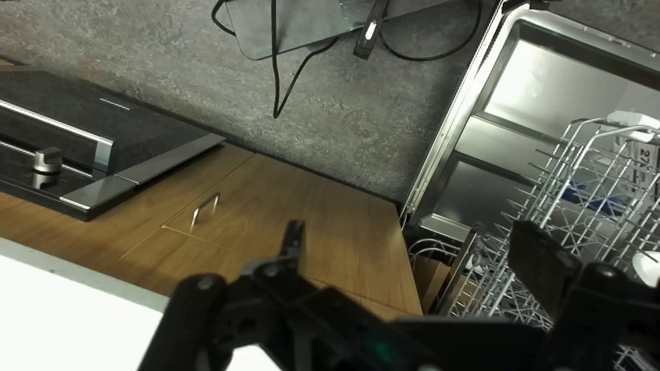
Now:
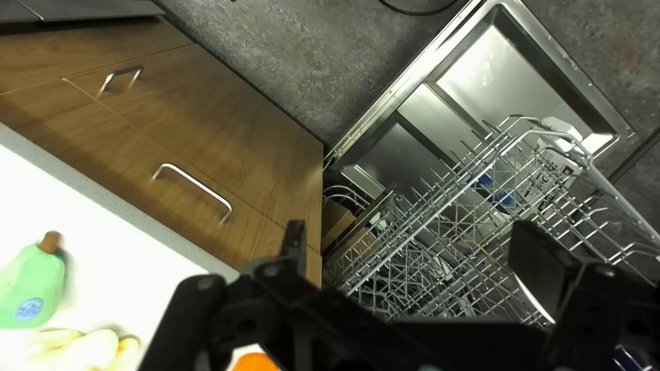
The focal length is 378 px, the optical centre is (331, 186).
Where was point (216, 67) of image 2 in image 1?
[278, 167]
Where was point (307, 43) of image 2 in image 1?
[350, 117]
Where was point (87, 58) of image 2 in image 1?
[176, 201]
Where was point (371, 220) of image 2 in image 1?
[467, 266]
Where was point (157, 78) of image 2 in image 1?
[233, 197]
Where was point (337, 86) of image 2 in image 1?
[390, 145]
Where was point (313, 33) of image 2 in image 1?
[352, 107]
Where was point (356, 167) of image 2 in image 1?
[433, 216]
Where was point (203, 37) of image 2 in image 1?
[261, 145]
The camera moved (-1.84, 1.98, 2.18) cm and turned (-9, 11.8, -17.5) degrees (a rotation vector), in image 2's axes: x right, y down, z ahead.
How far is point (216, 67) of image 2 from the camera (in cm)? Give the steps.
Match in image 1: (278, 167)
Lens distortion: small
Without the rotation = (278, 167) rotated by (9, -11.8, 17.5) degrees = (212, 76)
Shift in y = 76 − 67 = 9 px, too small to triangulate
Depth by eye ≈ 105.5 cm
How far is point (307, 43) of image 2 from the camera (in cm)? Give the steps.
Match in image 1: (350, 117)
Lens distortion: small
Without the rotation = (350, 117) rotated by (9, -11.8, 17.5) degrees = (302, 51)
Shift in y = 51 − 43 = 8 px, too small to triangulate
Depth by eye ≈ 118.6 cm
